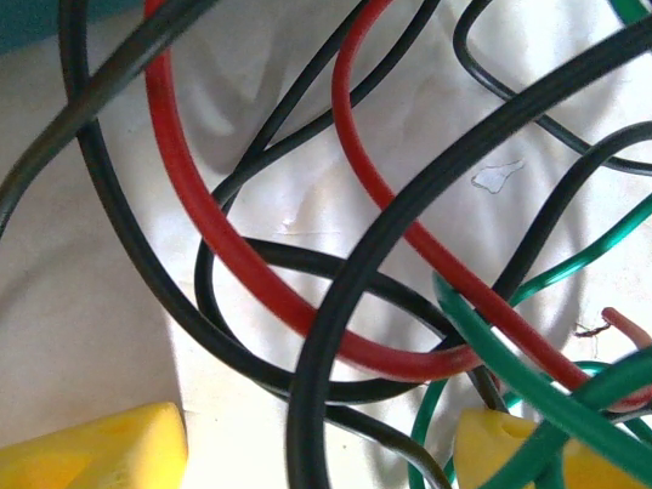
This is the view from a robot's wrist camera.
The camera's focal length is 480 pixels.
### Find the depth of point (408, 145). (in cm)
11.8 cm

### Has point (407, 21) got more than 7 cm of space between it and the camera?
yes

### Which is farther from the spot the photo was taken from, point (71, 188) or point (539, 306)?
point (539, 306)

### Where along the depth axis is point (368, 301), counting from the camera (cm)?
10.8 cm

### What's the distance to point (258, 92) from the camera position (cm)?
11.1 cm

